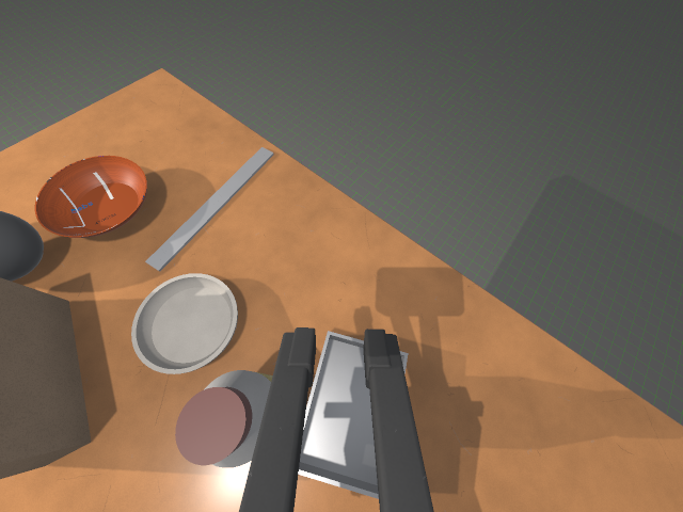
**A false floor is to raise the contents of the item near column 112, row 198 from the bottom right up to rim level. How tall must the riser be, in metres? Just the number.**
0.02

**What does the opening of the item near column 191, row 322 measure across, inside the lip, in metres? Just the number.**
0.08

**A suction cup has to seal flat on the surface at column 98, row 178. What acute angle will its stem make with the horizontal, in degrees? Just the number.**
50

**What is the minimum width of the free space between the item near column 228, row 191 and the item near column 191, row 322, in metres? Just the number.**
0.03

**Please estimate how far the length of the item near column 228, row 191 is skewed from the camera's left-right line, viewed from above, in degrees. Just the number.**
59

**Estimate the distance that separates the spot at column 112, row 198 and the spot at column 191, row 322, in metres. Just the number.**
0.17

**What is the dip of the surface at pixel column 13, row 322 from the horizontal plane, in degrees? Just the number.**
90

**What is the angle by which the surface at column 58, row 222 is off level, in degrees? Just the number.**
46

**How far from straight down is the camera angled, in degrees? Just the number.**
25

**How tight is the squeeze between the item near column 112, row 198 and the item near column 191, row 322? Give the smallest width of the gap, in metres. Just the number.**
0.07

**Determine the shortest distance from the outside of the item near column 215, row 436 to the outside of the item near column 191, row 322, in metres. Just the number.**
0.03

